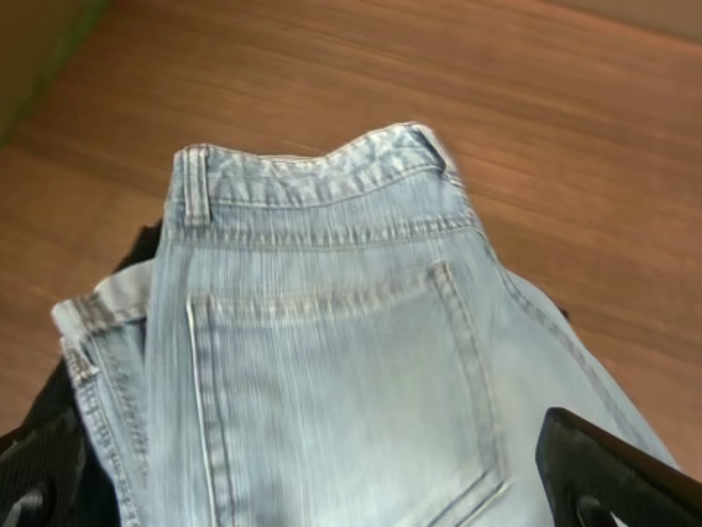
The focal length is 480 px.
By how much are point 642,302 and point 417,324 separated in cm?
15.2

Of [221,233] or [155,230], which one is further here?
[155,230]

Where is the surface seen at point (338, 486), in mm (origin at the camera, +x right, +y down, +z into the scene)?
(-7, 110, 233)

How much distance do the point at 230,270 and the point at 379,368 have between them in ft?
0.32

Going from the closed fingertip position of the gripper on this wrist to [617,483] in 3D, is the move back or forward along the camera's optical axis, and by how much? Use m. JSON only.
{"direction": "back", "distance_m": 0.020}

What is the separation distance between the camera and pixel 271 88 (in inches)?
13.96

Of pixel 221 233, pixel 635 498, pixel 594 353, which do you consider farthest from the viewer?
pixel 594 353

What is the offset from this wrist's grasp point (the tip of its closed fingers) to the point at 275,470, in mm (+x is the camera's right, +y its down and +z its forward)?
(-29, 67, 134)

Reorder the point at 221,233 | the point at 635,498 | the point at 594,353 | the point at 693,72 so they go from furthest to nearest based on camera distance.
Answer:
the point at 693,72 > the point at 594,353 > the point at 221,233 > the point at 635,498

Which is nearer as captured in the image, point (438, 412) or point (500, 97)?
point (438, 412)

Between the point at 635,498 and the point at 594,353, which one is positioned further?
the point at 594,353

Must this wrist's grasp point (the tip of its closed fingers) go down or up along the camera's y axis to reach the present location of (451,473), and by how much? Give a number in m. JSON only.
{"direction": "down", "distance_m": 0.071}

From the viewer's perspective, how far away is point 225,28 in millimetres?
372

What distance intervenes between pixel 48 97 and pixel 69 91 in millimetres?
16

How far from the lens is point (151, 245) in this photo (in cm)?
30.9

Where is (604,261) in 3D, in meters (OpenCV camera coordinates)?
(0.163, -0.001, 0.319)

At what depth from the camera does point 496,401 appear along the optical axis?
258 mm

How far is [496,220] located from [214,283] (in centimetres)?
19.0

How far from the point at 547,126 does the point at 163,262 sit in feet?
0.92

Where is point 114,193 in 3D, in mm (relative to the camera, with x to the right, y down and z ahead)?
(-167, -49, 322)

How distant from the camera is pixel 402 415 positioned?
0.25 m

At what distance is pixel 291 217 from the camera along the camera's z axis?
0.29 meters

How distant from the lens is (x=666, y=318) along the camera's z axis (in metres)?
0.31

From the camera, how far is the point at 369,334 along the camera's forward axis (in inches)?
10.40

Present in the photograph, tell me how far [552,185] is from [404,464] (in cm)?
21.3

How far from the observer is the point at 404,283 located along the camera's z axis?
28.0 cm

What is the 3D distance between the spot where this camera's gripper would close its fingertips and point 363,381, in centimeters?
16.2
